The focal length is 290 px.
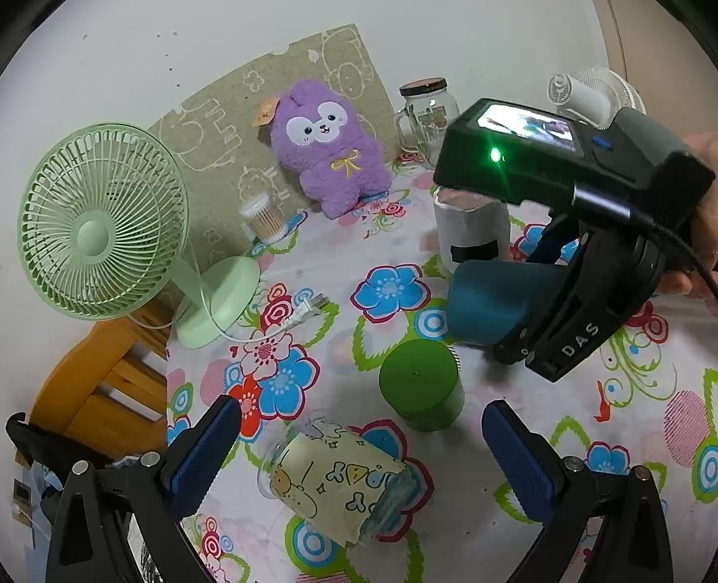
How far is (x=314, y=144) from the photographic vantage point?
36.8 cm

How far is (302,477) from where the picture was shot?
0.422ft

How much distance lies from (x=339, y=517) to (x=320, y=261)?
0.301 meters

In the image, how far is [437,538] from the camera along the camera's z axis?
128 millimetres

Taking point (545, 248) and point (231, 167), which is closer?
point (545, 248)

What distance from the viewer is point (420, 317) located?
0.252 metres

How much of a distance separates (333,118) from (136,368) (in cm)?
59.2

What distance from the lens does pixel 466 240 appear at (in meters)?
0.223

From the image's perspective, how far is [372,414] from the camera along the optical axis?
209mm

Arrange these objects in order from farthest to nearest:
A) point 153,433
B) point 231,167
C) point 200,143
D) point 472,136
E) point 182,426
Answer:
point 153,433 → point 231,167 → point 200,143 → point 182,426 → point 472,136

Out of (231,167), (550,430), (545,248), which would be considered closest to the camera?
(550,430)

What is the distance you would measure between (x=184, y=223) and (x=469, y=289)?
0.290 meters

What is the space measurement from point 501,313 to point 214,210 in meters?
0.450

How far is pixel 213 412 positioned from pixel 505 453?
0.105 m

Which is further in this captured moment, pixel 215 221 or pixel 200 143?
pixel 215 221

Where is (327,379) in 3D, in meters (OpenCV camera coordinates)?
(-0.028, 0.077, 0.247)

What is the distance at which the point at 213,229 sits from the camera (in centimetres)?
44.8

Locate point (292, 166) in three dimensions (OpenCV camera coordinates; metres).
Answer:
(-0.098, -0.188, 0.397)

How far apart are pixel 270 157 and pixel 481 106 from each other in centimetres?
39.9

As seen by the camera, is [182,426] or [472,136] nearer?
[472,136]

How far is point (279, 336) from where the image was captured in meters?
0.308

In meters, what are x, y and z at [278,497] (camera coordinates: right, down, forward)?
(-0.048, 0.121, 0.136)

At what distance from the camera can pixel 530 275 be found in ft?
0.559
